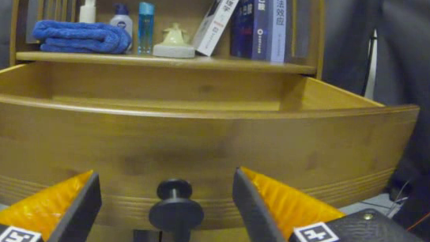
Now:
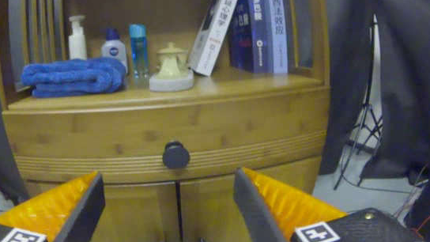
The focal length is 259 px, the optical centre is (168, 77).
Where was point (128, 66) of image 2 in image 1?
[133, 39]
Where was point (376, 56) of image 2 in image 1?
[372, 70]
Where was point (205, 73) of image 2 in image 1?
[206, 53]
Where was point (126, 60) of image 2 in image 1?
[132, 34]
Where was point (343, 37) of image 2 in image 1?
[341, 44]
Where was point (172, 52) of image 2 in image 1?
[176, 32]
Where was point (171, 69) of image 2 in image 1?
[175, 39]
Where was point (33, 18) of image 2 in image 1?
out of view
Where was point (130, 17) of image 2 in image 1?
out of view
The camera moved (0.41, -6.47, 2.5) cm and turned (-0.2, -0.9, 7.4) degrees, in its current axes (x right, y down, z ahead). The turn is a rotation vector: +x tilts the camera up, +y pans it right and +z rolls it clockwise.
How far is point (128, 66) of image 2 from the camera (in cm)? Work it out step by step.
In image 1: (133, 39)
Lens distortion: too large to triangulate
Depth by eye ≈ 69.1 cm
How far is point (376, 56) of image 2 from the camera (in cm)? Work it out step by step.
In image 1: (372, 70)
Lens distortion: too large to triangulate
Depth by eye ≈ 95.5 cm
